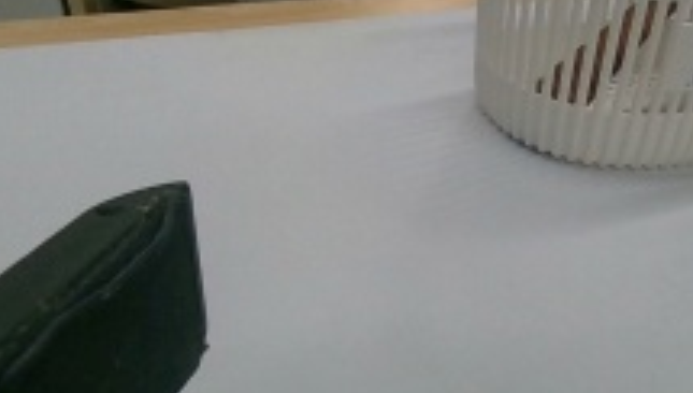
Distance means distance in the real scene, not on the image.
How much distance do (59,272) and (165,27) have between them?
438 mm

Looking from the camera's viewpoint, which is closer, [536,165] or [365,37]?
[536,165]

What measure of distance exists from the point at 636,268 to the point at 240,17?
33.4 cm

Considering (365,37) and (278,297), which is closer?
(278,297)

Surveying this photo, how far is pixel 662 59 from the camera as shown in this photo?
0.262m

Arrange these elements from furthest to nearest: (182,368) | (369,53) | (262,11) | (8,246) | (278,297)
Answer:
(262,11) → (369,53) → (8,246) → (278,297) → (182,368)

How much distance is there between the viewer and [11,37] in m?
0.468

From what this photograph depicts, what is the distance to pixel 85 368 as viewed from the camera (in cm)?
7.0

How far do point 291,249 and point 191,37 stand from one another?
0.207m

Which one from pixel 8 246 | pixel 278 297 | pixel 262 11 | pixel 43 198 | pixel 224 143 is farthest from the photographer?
pixel 262 11

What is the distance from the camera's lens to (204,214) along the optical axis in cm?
28.3

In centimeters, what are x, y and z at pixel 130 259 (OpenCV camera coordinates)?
(-2.2, 0.6, 7.8)

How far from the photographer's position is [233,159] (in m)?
0.315

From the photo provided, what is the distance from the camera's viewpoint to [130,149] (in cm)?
32.3

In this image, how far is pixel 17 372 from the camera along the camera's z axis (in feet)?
0.203

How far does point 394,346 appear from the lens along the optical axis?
223 millimetres

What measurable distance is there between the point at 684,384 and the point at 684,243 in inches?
2.87

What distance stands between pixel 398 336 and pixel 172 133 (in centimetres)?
16.0

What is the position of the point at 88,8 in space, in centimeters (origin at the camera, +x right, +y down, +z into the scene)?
(-48.6, -36.4, 141.8)

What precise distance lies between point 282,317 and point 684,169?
0.636 ft

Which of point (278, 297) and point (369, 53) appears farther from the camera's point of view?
point (369, 53)

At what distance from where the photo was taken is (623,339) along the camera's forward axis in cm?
22.1

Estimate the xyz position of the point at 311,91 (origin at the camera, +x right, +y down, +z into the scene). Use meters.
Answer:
(-0.017, -0.054, 0.366)
